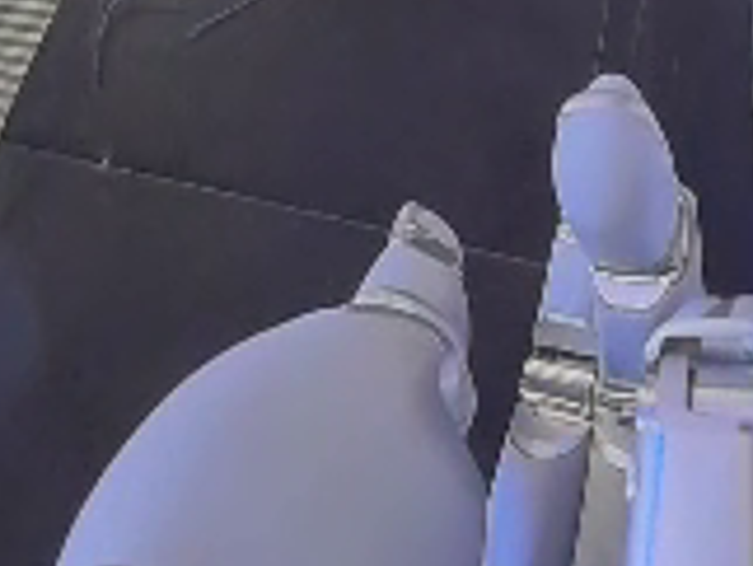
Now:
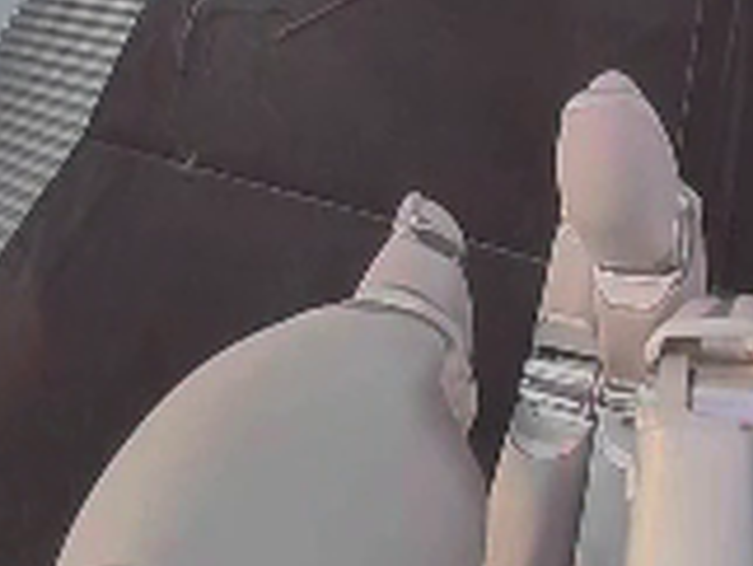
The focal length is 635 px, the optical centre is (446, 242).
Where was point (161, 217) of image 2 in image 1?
[77, 219]
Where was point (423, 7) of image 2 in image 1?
[335, 2]
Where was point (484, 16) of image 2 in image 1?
[395, 9]
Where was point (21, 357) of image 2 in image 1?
out of view
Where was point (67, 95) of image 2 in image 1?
out of view
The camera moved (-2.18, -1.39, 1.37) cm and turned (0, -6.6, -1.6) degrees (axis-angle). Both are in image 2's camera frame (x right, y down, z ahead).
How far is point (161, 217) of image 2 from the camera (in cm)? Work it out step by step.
Same point in image 1: (77, 219)
Lens distortion: too large to triangulate
Depth ≈ 112.7 cm
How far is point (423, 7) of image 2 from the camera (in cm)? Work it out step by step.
Same point in image 1: (335, 2)
Lens distortion: too large to triangulate
Depth ≈ 116.6 cm
